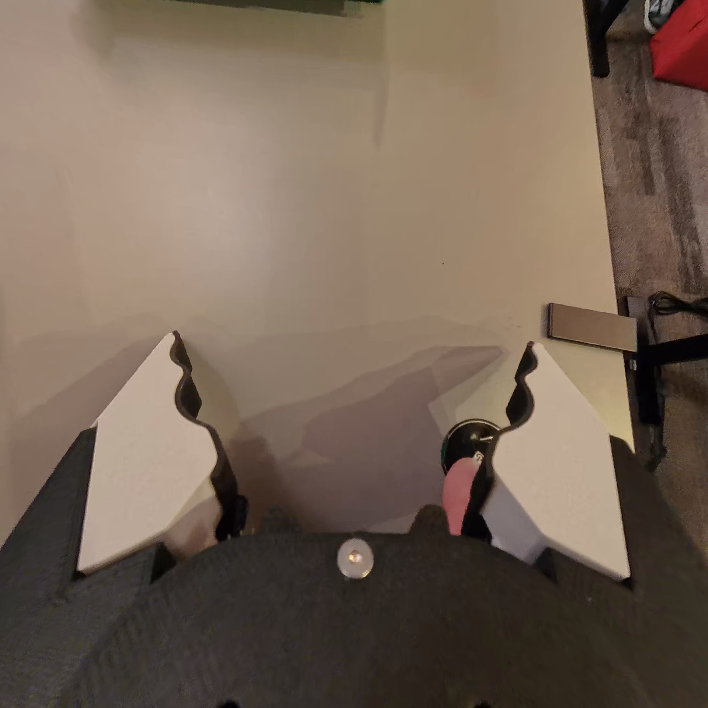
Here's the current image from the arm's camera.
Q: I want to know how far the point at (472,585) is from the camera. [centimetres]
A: 4.7 centimetres
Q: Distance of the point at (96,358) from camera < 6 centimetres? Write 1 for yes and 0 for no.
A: 0
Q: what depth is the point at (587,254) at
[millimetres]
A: 168 millimetres
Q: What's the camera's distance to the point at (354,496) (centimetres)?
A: 13.4 centimetres
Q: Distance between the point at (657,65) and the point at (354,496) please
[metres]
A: 2.715 metres
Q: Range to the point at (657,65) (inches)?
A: 62.7 inches
